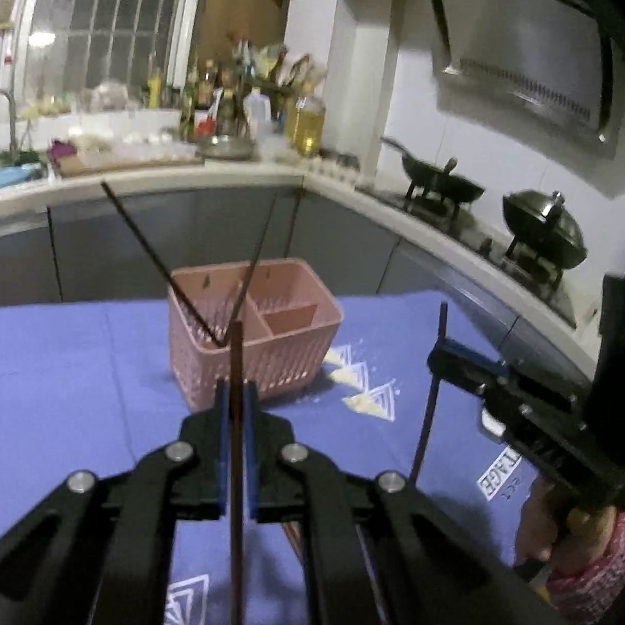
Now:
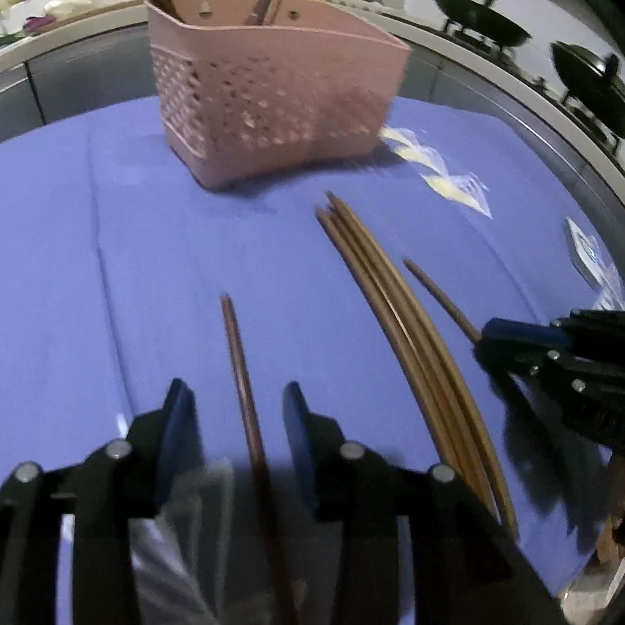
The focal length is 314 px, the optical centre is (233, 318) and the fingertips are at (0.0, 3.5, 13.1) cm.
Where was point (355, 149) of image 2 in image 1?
[297, 385]
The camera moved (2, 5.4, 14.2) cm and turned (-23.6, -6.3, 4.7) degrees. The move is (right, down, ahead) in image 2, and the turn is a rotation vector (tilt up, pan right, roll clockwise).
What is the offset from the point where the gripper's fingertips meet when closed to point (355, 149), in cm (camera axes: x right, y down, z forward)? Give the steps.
In image 1: (297, 385)
Lens distortion: too large to triangulate
Estimated depth ≈ 20.2 cm
Right of the camera ≈ 9.4 cm
Down from the camera ≈ -12.9 cm
Offset = (right, down, depth) − fingertips = (9.4, -12.9, 20.2) − (0.0, 3.5, 13.1) = (9.4, -16.4, 7.1) cm
Between the fingers? no
